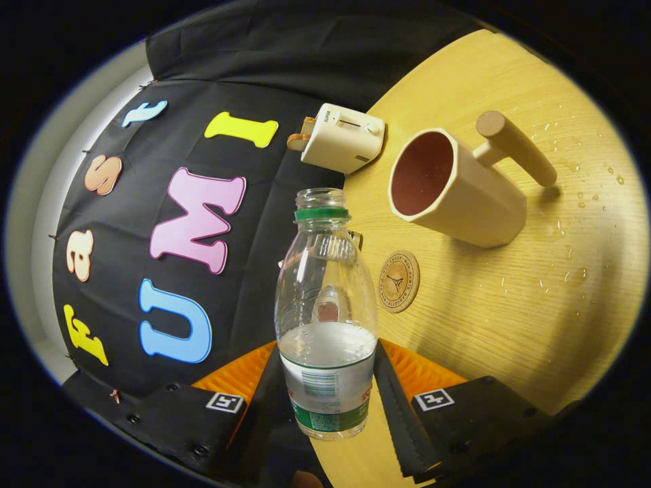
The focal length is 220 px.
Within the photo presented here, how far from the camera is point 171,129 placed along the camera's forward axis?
0.625 m

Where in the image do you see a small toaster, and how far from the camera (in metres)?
(342,137), 0.392 metres

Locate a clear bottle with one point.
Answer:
(325, 304)

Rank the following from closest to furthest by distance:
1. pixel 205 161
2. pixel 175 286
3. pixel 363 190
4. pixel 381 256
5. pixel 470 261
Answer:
1. pixel 470 261
2. pixel 381 256
3. pixel 363 190
4. pixel 175 286
5. pixel 205 161

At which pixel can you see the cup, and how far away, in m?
(454, 186), 0.104 m

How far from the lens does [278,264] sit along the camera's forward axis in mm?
654

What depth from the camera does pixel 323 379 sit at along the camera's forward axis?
9.6 cm

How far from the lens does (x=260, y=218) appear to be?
660mm

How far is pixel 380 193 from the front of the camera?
0.412m

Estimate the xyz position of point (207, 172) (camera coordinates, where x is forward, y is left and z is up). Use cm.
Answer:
(64.1, 39.7, 28.0)

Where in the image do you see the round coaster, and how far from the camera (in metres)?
(399, 280), 0.283 metres

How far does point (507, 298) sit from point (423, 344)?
0.112 m

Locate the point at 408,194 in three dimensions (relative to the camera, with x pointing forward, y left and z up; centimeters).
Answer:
(17.0, -6.8, 4.7)

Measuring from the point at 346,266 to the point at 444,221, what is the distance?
0.251 ft

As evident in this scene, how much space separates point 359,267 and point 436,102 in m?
0.419

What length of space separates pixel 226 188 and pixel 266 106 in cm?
46.2

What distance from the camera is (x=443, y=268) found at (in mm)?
221

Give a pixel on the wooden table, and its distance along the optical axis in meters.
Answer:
(502, 325), 0.130 meters

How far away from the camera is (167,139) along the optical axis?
24.34 inches

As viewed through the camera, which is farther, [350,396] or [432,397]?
[350,396]

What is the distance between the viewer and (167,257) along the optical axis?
57.5 cm

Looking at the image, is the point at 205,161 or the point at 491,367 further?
the point at 205,161
